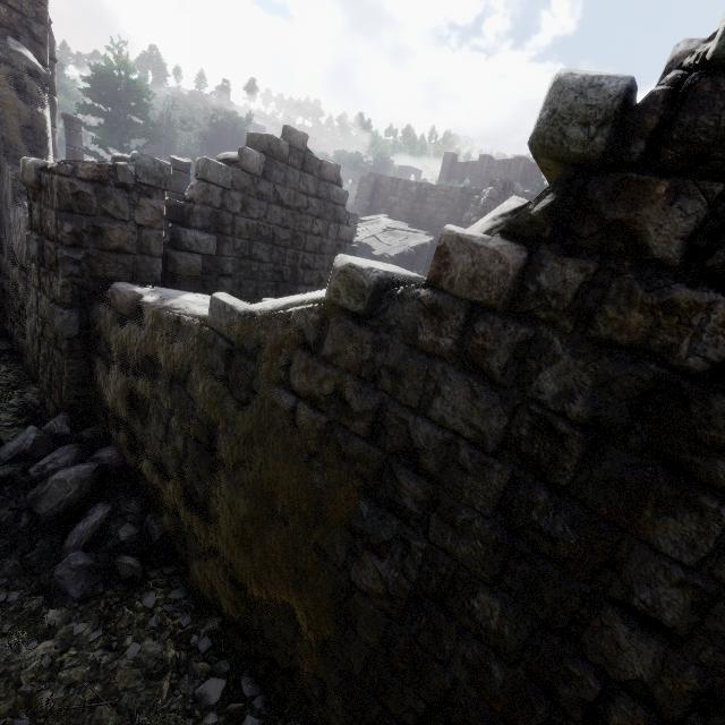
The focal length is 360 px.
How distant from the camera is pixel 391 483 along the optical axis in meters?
2.71

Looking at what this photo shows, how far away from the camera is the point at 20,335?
25.9ft

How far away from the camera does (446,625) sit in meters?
2.58

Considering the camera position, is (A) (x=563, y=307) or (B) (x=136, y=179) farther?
(B) (x=136, y=179)

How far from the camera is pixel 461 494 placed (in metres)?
2.40

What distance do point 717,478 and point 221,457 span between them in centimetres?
394

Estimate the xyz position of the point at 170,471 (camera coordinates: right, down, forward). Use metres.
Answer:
(-2.47, 1.41, 4.66)

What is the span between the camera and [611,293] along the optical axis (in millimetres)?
1782

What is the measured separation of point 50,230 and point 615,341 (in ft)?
21.7

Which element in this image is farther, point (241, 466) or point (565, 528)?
point (241, 466)

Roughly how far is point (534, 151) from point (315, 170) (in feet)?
24.2

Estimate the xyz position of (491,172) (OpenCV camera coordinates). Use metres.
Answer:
(14.62, -21.58, 41.22)

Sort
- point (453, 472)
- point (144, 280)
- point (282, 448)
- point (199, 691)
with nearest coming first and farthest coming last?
point (453, 472) → point (282, 448) → point (199, 691) → point (144, 280)

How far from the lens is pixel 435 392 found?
2.42 m

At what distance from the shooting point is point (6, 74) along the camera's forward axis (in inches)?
271

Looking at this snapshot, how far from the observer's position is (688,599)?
1747mm

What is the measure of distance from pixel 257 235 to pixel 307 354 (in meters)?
5.57

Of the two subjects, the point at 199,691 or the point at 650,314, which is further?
the point at 199,691

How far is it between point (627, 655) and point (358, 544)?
1.78 m

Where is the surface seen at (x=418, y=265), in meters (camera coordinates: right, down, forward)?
(3.13, -5.41, 20.25)

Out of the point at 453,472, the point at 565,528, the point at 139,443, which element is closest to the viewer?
the point at 565,528

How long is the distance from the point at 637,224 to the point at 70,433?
7.23m

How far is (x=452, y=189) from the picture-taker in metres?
21.8
